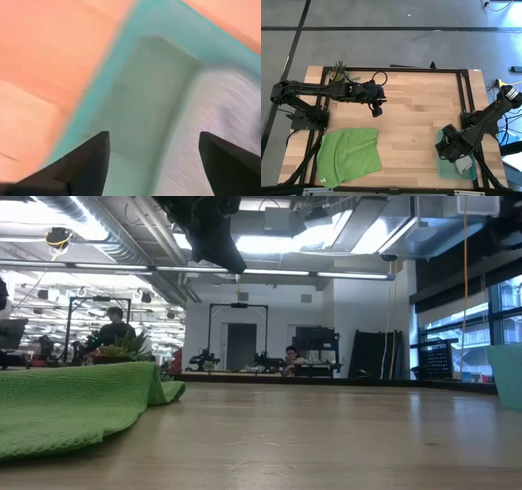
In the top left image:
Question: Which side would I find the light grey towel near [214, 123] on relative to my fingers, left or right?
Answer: Right

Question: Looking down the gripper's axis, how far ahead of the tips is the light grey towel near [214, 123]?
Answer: 6.9 centimeters

